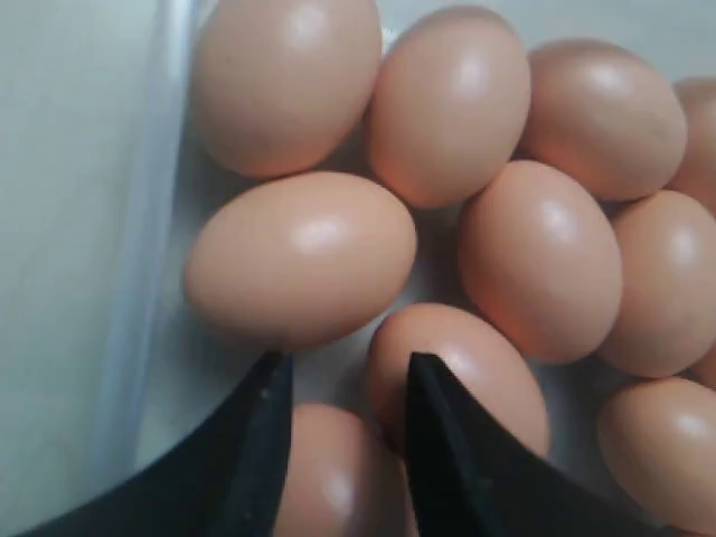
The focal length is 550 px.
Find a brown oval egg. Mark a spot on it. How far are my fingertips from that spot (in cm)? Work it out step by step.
Where the fingertips would meet: at (353, 391), depth ≈ 12.0 cm
Brown oval egg: at (451, 97), depth ≈ 13.5 cm
Ahead = object depth - fingertip depth = 13.5 - 12.0 = 1.5 cm
Right of the fingertips ≈ 2.4 cm
Down from the fingertips ≈ -6.8 cm
Distance = √(ahead² + right² + down²) = √(1.5² + 2.4² + (-6.8)²) = 7.4 cm
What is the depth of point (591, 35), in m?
0.162
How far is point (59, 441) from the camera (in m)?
0.140
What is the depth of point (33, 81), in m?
0.140
